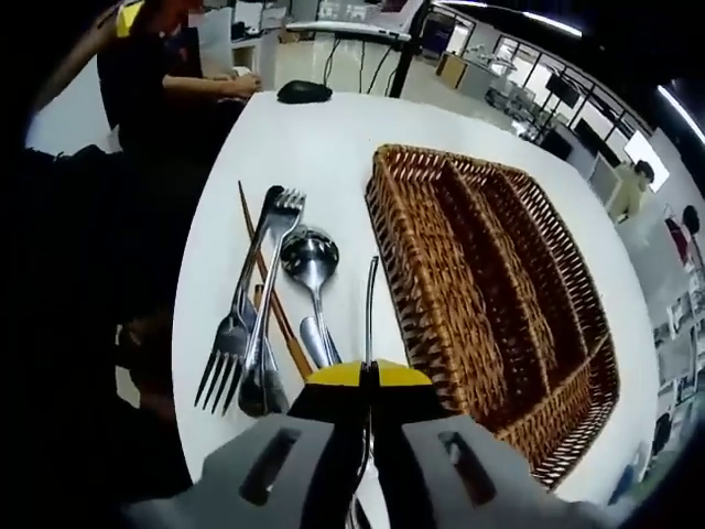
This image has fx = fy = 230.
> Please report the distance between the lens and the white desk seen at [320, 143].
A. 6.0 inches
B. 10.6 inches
B
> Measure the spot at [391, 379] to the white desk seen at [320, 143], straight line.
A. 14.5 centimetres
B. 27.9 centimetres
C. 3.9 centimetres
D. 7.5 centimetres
B
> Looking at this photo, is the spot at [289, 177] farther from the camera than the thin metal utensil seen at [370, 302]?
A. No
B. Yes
B
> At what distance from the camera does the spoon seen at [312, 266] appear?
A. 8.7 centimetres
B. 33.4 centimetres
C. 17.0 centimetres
C
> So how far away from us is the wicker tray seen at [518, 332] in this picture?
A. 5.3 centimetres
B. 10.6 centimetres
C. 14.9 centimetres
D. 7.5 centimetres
C
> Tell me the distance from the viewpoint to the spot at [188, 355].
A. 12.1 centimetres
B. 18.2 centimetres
A
